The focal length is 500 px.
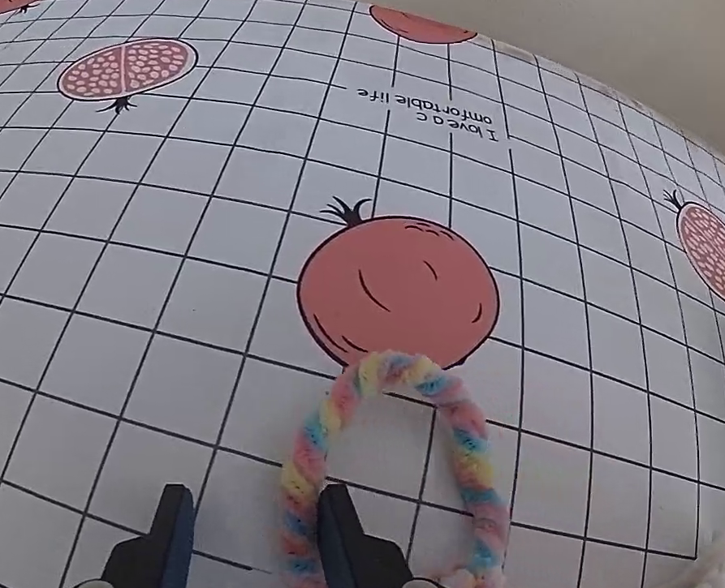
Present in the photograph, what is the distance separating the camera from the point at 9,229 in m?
0.140

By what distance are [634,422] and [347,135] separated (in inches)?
5.89

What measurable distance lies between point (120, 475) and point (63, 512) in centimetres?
1.9

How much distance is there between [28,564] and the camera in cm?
9.0

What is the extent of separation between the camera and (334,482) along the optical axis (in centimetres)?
12.3

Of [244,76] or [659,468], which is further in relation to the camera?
[244,76]

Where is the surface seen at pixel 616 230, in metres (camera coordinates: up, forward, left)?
(0.031, 0.202, -0.115)

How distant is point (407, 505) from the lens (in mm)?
124

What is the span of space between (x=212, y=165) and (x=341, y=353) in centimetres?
8.4

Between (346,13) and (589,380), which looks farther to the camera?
(346,13)

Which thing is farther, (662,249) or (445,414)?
(662,249)

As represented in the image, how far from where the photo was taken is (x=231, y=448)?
12.0cm

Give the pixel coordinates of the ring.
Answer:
(390,478)

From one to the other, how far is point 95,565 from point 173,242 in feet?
0.326

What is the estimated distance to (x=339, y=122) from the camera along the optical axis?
19.6 centimetres

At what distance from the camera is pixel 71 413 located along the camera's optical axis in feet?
0.376

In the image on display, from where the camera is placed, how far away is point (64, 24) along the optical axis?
219 mm

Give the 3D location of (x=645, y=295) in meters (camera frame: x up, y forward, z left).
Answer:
(0.004, 0.185, -0.119)
